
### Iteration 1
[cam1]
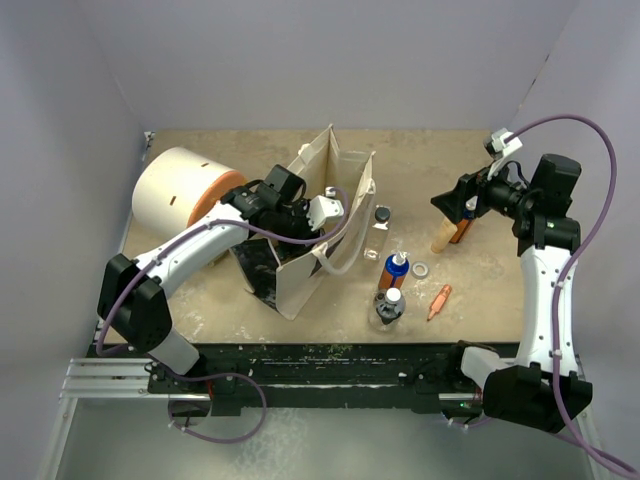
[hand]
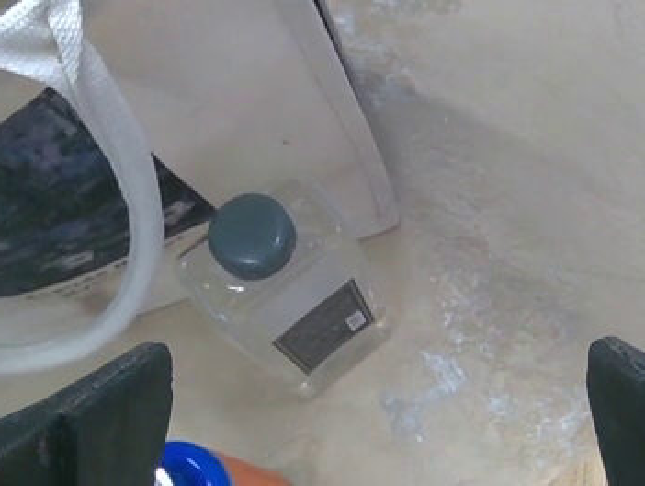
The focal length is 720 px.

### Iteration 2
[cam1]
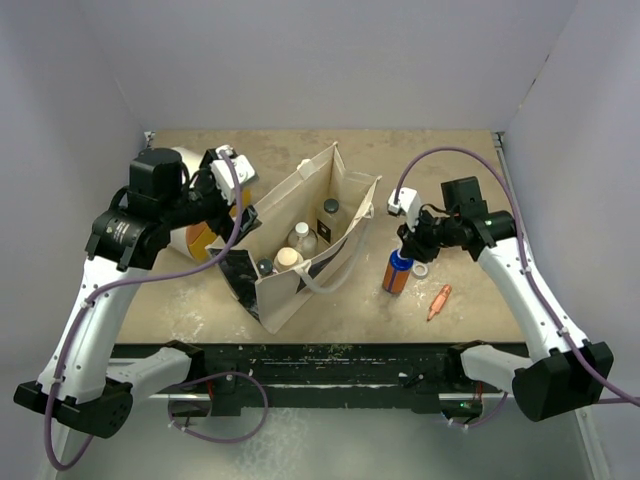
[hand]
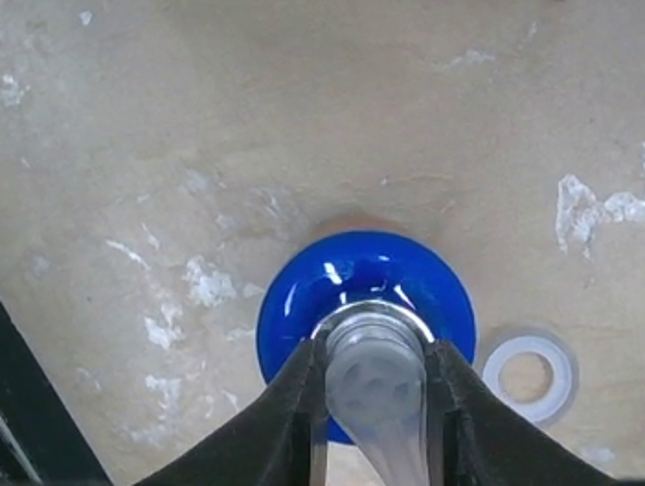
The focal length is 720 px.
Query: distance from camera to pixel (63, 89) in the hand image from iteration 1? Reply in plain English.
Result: Maybe 239 mm.
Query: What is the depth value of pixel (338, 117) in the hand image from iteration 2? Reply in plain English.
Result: The depth is 315 mm.
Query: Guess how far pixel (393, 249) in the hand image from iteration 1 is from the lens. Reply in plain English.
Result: 483 mm or so.
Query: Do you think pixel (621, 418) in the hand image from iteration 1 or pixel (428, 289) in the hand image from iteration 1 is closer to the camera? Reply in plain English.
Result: Going with pixel (621, 418) in the hand image from iteration 1.
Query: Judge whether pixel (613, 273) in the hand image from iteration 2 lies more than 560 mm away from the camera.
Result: No
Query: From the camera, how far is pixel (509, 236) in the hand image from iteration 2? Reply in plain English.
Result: Somewhere near 315 mm.
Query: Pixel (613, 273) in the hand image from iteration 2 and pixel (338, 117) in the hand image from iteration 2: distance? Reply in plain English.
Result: Just about 140 mm.
